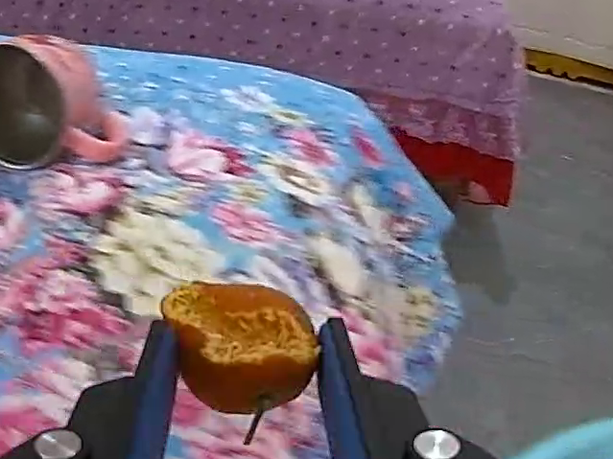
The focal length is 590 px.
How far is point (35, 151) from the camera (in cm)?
34.7
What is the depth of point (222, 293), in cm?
13.0
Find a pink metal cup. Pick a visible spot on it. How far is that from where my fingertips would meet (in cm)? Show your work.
Where the fingertips would meet: at (247, 343), depth ≈ 12.9 cm
Pink metal cup: at (31, 99), depth ≈ 35.9 cm
Forward = object depth − fingertip depth = 35.9 − 12.9 = 23.0 cm
Right of the fingertips ≈ -13.6 cm
Down from the fingertips ≈ -8.9 cm
Straight-line distance = √(forward² + right² + down²) = √(23.0² + (-13.6)² + (-8.9)²) = 28.2 cm
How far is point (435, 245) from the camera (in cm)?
40.7
